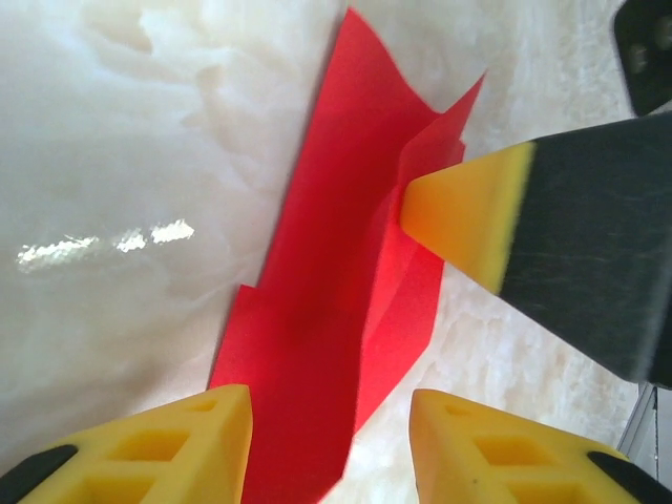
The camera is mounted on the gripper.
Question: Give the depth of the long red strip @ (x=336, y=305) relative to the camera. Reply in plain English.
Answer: The long red strip @ (x=336, y=305) appears at a camera distance of 13.0 centimetres.

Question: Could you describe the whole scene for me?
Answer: A bright red, folded sheet that looks like paper rests on a shiny cream surface with a marble-like pattern. Two yellow gripper fingers with black parts reach in from the bottom corners, and another black piece with a yellow tip comes in from the right and touches the sheet. A patch of bright light reflects off the surface on the left.

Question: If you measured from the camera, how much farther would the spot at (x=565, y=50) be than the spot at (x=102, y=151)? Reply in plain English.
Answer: The spot at (x=565, y=50) is farther from the camera than the spot at (x=102, y=151) by 20.3 centimetres.

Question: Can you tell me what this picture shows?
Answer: A creased red sheet lies on a glossy, marbled pale surface, with yellow gripper fingers at the bottom and a black and yellow tool touching the sheet from the right.

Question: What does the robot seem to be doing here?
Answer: It seems to be handling or folding a piece of red paper-like material on a pale surface.

